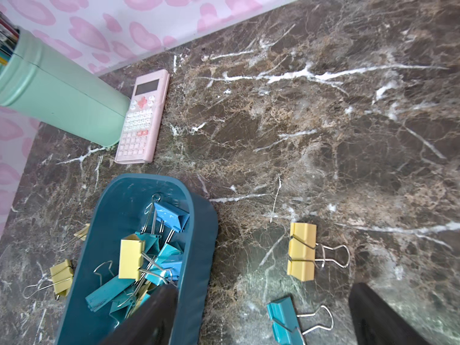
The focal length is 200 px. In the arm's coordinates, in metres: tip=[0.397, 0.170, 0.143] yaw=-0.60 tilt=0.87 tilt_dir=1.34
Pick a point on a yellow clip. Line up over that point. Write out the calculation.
Yellow clip: pixel (302, 250)
Going straight down, the gripper lands at: (306, 276)
Gap right in the image ≈ -0.002 m
Gap up in the image ≈ 0.021 m
Image right, in the arm's axes = (cos(yaw), sin(yaw)) = (cos(-0.60), sin(-0.60)) = (0.825, -0.565)
Image up, in the arm's axes = (-sin(yaw), cos(yaw)) = (0.565, 0.825)
Move = gap right × image right + gap up × image up = -0.002 × (0.825, -0.565) + 0.021 × (0.565, 0.825) = (0.010, 0.018) m
Target = tip + move = (0.397, 0.170) + (0.010, 0.018) = (0.407, 0.188) m
Distance to move = √(0.010² + 0.018²) = 0.021 m
Lined up before the move (within 0.02 m)? 0.021 ≥ 0.02, so no
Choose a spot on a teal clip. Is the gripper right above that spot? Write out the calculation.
Teal clip: pixel (285, 325)
Going straight down, the gripper lands at: (306, 276)
Gap right in the image ≈ -0.022 m
Gap up in the image ≈ -0.040 m
Image right, in the arm's axes = (cos(yaw), sin(yaw)) = (cos(-0.60), sin(-0.60)) = (0.825, -0.565)
Image up, in the arm's axes = (-sin(yaw), cos(yaw)) = (0.565, 0.825)
Move = gap right × image right + gap up × image up = -0.022 × (0.825, -0.565) + (-0.040) × (0.565, 0.825) = (-0.041, -0.021) m
Target = tip + move = (0.397, 0.170) + (-0.041, -0.021) = (0.356, 0.149) m
Distance to move = √((-0.041)² + (-0.021)²) = 0.046 m
Lined up (within 0.02 m)? 0.046 ≥ 0.02, so no
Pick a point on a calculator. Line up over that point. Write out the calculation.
Calculator: pixel (142, 119)
Going straight down, the gripper lands at: (306, 276)
Gap right in the image ≈ -0.266 m
Gap up in the image ≈ 0.223 m
Image right, in the arm's axes = (cos(yaw), sin(yaw)) = (cos(-0.60), sin(-0.60)) = (0.825, -0.565)
Image up, in the arm's axes = (-sin(yaw), cos(yaw)) = (0.565, 0.825)
Move = gap right × image right + gap up × image up = -0.266 × (0.825, -0.565) + 0.223 × (0.565, 0.825) = (-0.093, 0.334) m
Target = tip + move = (0.397, 0.170) + (-0.093, 0.334) = (0.304, 0.504) m
Distance to move = √((-0.093)² + 0.334²) = 0.347 m
Lined up before the move (within 0.02 m)? 0.347 ≥ 0.02, so no
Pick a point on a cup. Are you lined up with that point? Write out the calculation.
Cup: pixel (55, 90)
Going straight down, the gripper lands at: (306, 276)
Gap right in the image ≈ -0.326 m
Gap up in the image ≈ 0.224 m
Image right, in the arm's axes = (cos(yaw), sin(yaw)) = (cos(-0.60), sin(-0.60)) = (0.825, -0.565)
Image up, in the arm's axes = (-sin(yaw), cos(yaw)) = (0.565, 0.825)
Move = gap right × image right + gap up × image up = -0.326 × (0.825, -0.565) + 0.224 × (0.565, 0.825) = (-0.142, 0.369) m
Target = tip + move = (0.397, 0.170) + (-0.142, 0.369) = (0.255, 0.539) m
Distance to move = √((-0.142)² + 0.369²) = 0.395 m
Lined up (within 0.02 m)? 0.395 ≥ 0.02, so no
